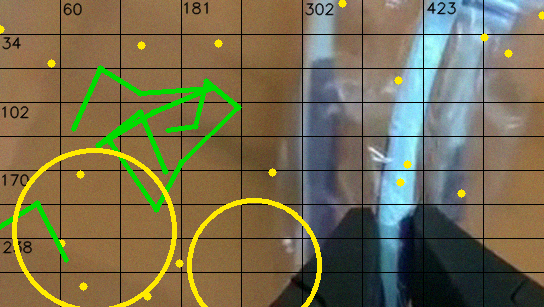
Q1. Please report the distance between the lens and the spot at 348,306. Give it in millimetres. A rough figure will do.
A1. 68 mm

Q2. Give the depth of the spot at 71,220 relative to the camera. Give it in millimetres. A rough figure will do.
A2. 136 mm

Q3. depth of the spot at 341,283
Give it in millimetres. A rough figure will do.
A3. 74 mm

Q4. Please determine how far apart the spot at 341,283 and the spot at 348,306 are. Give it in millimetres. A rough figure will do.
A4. 6 mm

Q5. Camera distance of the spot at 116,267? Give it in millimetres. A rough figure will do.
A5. 138 mm

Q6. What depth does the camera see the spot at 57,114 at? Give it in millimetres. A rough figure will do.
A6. 132 mm

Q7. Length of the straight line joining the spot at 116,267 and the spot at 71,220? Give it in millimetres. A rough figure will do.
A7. 14 mm

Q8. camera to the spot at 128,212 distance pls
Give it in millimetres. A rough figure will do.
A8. 136 mm

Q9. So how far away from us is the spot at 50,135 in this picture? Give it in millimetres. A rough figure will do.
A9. 133 mm

